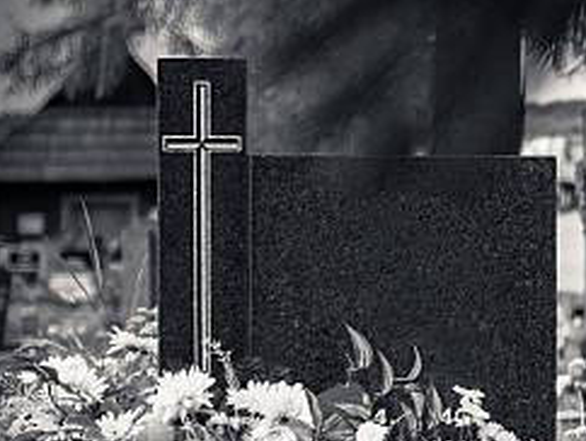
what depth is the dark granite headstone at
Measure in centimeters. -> The depth is 443 cm.
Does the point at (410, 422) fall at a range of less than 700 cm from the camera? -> Yes
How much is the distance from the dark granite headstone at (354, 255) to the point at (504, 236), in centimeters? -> Looks like 24 cm.
